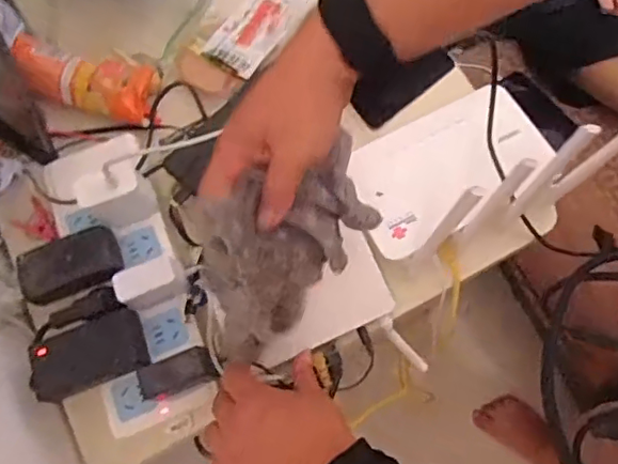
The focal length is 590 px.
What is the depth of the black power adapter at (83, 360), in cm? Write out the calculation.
Opposite edges: (29, 381), (143, 332)
Actual span ≈ 10.4 cm
Span in the image = √((143 - 29)² + (381 - 332)²) = 124 px
Depth = focal length · actual span / span in the image = 590 · 10.4 / 124 = 49.5 cm
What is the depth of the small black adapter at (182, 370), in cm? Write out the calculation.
Opposite edges: (139, 387), (211, 361)
Actual span ≈ 6.5 cm
Span in the image = √((211 - 139)² + (387 - 361)²) = 77 px
Depth = focal length · actual span / span in the image = 590 · 6.5 / 77 = 49.8 cm
